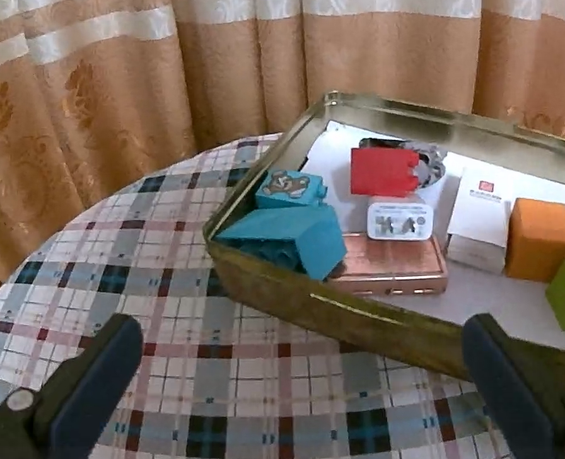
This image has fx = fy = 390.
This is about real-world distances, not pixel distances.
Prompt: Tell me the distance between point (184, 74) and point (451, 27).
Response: Roughly 29.0 centimetres.

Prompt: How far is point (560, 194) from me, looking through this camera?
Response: It's 26.4 centimetres away.

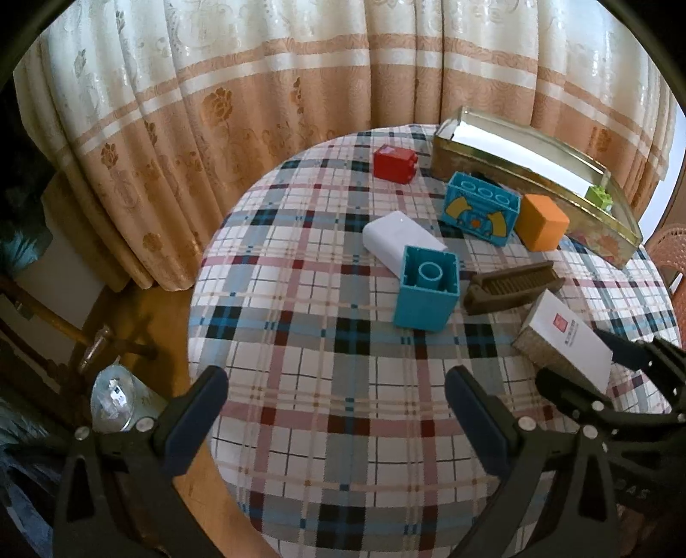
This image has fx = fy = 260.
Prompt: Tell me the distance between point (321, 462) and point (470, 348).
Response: Roughly 10.9 centimetres.

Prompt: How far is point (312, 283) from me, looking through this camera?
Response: It's 17.9 centimetres away.

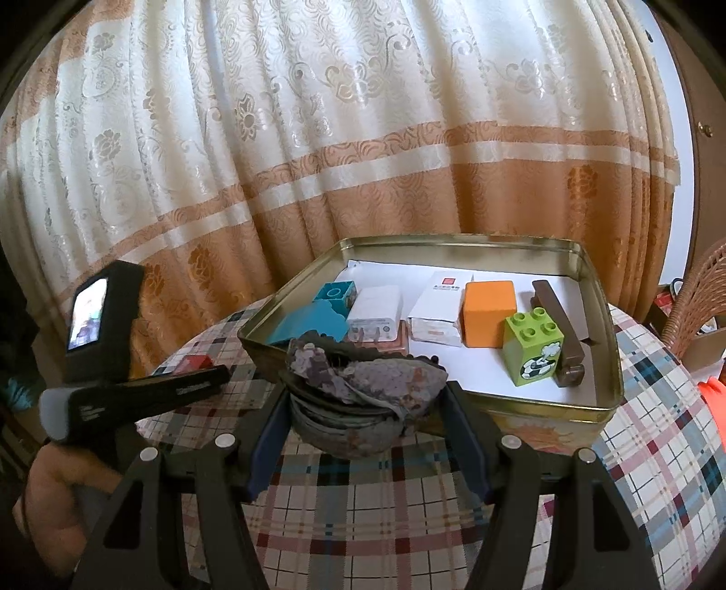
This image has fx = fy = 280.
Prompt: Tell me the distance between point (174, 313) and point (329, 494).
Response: Roughly 60.0 centimetres.

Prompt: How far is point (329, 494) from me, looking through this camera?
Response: It's 14.4 centimetres away.

